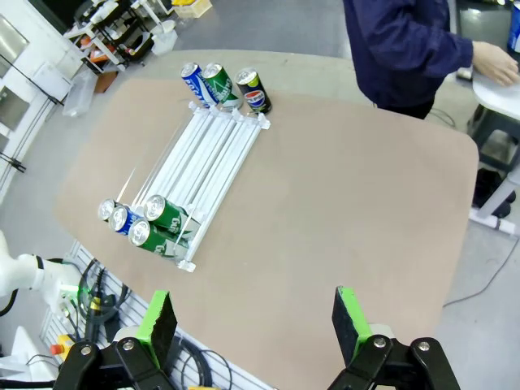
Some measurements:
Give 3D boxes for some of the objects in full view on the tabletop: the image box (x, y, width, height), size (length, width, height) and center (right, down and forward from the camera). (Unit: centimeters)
1. black pepsi can: [235, 68, 37, 46], [5.1, 4.8, 11.4], [-1.0, -23.2, 64.9] cm

